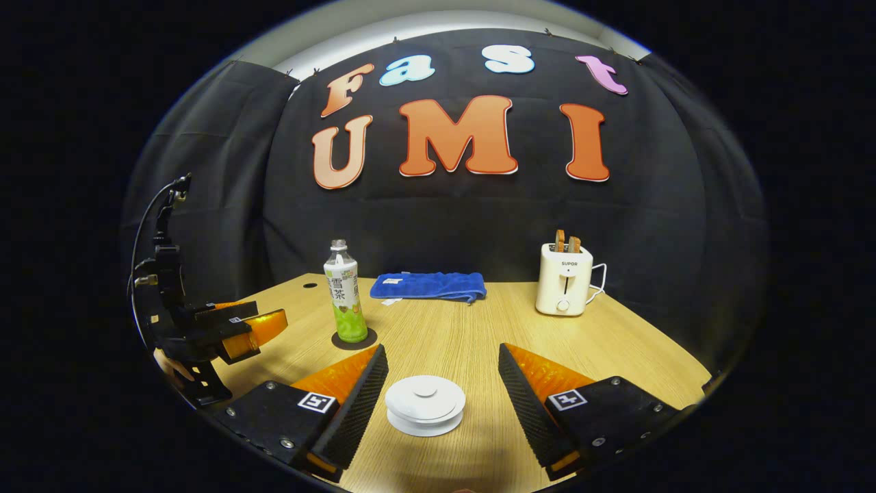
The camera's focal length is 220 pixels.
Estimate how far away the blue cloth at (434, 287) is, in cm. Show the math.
Physical size: about 32.2 cm
Edges: (371, 287), (484, 287)
Apparent size = 484 - 371 = 113 px
Depth = focal length * physical size / apparent size = 220 * 32.2 / 113 = 62.7 cm
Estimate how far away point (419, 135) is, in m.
0.611
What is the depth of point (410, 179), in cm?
65.0
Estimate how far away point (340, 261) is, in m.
0.317
